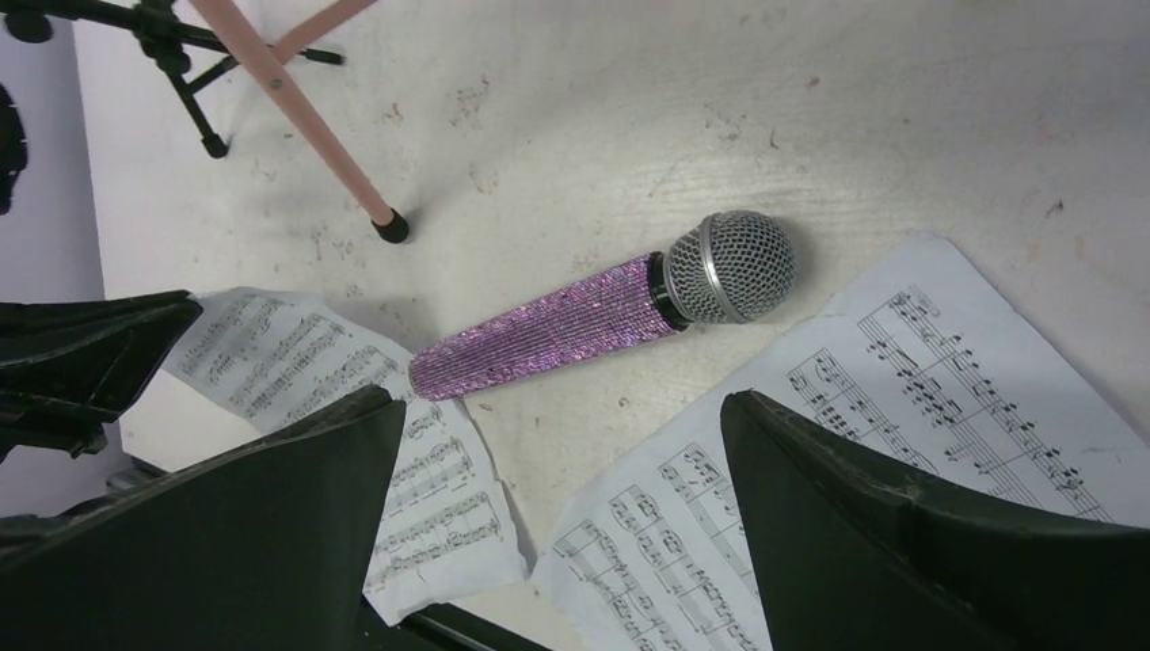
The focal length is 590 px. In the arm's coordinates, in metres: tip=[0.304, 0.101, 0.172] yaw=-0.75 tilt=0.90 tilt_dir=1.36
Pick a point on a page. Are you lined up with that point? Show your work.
Page: at (273, 356)
Where the gripper would land if lowered straight down: (750, 324)
Gap right in the image ≈ -0.304 m
Gap up in the image ≈ -0.036 m
Image right, in the arm's axes = (cos(yaw), sin(yaw)) = (cos(-0.75), sin(-0.75)) = (0.732, -0.682)
Image up, in the arm's axes = (-sin(yaw), cos(yaw)) = (0.682, 0.732)
Move = gap right * image right + gap up * image up = -0.304 * (0.732, -0.682) + (-0.036) * (0.682, 0.732) = (-0.247, 0.181) m
Goal = tip + move = (0.304, 0.101) + (-0.247, 0.181) = (0.057, 0.282) m
Length of the move = sqrt((-0.247)^2 + 0.181^2) = 0.306 m
Lined up (within 0.02 m)? 0.306 >= 0.02, so no
